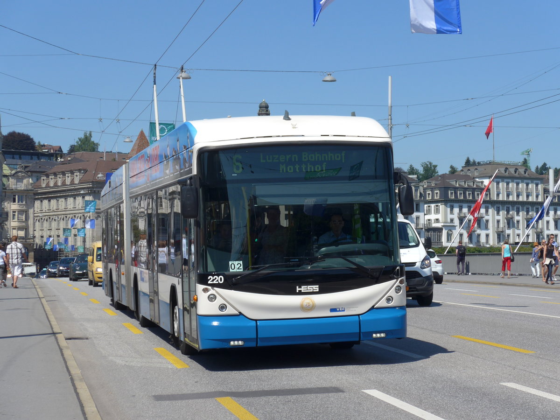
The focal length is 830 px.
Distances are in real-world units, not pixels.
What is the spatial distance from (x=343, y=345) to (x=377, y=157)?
116 inches

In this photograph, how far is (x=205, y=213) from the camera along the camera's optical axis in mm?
9539

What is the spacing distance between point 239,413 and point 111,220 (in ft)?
41.9

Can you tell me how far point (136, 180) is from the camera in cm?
1509

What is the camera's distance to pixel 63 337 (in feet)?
43.6

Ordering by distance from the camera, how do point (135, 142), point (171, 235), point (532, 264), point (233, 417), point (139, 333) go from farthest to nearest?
point (135, 142) > point (532, 264) > point (139, 333) > point (171, 235) > point (233, 417)

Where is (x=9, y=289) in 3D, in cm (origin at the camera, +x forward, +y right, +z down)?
(3134, -1016, 297)

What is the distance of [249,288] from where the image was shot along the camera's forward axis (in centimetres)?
940

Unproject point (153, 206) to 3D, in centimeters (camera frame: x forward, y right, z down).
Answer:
(1295, -196, -6)

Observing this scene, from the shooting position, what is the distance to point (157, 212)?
41.4 feet

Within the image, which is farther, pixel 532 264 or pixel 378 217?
pixel 532 264

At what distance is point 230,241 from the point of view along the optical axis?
9422 millimetres

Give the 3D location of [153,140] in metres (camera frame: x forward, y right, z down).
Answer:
(35.94, -5.46, -2.99)

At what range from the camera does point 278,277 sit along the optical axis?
30.9 ft

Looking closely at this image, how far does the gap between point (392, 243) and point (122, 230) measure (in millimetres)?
8446

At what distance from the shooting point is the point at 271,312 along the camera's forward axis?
943 centimetres

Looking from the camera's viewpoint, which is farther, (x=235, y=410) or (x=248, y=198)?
(x=248, y=198)

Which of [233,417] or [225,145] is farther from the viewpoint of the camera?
[225,145]

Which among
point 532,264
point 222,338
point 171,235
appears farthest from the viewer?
point 532,264

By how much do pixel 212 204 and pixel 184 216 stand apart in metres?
0.42

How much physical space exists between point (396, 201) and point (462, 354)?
2175 millimetres

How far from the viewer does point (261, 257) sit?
9430 millimetres

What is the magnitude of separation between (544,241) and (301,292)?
25.6 meters
